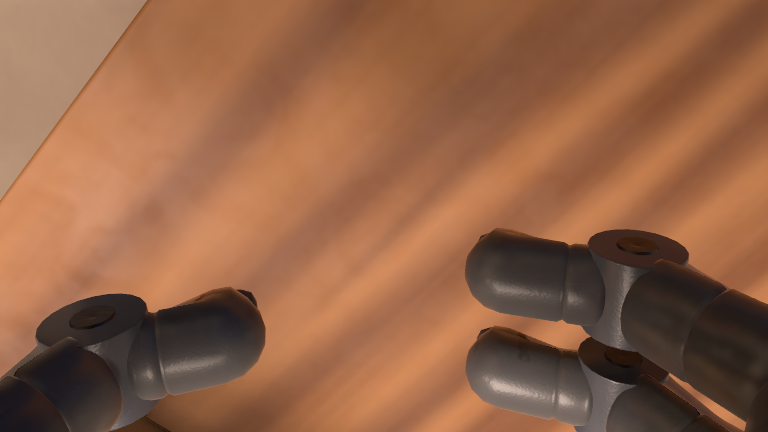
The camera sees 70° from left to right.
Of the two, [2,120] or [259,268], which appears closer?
[259,268]

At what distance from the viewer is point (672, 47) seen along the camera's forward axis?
0.191m

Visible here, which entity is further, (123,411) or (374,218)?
(374,218)

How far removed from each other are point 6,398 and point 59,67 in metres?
1.004

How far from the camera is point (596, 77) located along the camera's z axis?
193 mm

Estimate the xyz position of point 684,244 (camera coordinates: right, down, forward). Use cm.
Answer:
(12.0, 1.1, 22.1)

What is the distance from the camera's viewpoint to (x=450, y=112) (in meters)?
0.195

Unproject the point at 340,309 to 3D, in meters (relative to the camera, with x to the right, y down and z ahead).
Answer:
(-0.018, 0.038, 0.223)

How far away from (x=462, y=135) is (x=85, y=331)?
0.456 feet

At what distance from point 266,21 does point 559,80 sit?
0.334ft

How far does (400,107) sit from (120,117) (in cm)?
9.6

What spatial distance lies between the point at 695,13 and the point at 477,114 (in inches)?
3.15

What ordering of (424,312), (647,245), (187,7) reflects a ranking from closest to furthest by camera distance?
(647,245)
(187,7)
(424,312)

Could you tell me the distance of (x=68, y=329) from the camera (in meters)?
0.097

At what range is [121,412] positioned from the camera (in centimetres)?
9.9

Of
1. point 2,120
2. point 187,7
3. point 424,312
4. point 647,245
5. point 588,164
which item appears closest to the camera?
point 647,245

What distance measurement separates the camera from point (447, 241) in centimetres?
21.4

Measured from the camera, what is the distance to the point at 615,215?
214 mm

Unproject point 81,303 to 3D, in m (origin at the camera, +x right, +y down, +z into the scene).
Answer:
(-0.058, 0.017, 0.105)

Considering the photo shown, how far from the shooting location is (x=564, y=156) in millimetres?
204

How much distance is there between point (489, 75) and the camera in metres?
0.191

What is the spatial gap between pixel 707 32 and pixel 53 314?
210 millimetres

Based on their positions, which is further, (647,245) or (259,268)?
(259,268)
